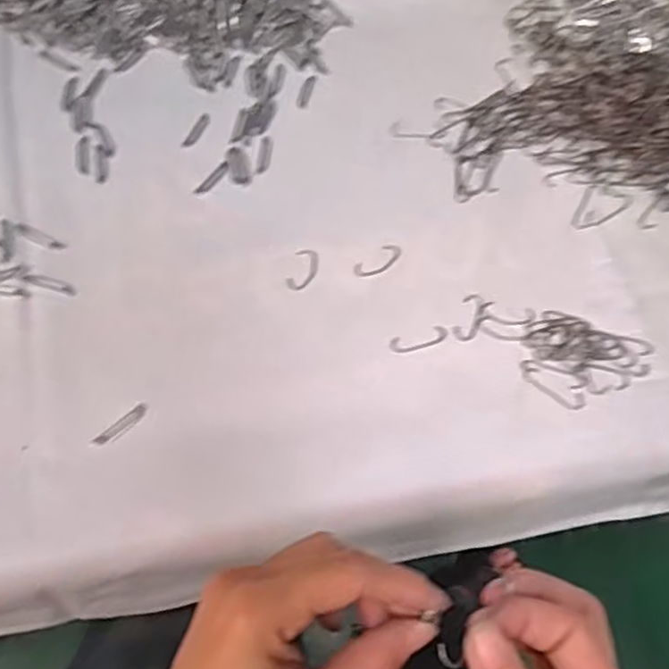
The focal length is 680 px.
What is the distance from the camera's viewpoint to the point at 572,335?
0.43 m

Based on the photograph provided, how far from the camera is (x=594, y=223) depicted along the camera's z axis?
1.538 feet

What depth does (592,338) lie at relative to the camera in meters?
0.43

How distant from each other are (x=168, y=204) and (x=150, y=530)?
209 mm

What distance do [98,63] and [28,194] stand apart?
0.12m

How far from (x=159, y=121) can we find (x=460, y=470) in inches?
12.29

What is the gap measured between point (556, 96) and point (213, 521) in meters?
0.38

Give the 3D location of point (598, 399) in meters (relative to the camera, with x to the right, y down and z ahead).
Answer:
(0.158, 0.039, 0.414)

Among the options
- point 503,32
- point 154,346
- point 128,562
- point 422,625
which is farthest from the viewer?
point 503,32

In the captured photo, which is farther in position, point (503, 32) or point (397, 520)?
point (503, 32)

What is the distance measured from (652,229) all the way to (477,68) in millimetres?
176

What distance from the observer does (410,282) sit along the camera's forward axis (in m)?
0.44

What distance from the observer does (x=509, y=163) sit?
0.48 meters

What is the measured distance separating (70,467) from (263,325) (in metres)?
0.14

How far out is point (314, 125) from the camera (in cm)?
48.8

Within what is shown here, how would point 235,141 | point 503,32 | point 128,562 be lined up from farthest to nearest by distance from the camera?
point 503,32 > point 235,141 > point 128,562

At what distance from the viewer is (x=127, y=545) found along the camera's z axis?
373mm

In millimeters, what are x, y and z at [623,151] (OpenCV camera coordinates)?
(205, -130, 488)

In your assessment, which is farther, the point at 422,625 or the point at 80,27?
the point at 80,27

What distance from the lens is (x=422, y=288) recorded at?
1.453 feet

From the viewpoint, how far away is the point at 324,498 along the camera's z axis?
0.39m

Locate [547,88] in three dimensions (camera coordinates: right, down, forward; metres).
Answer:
(0.158, -0.182, 0.508)

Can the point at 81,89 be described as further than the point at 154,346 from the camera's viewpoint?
Yes
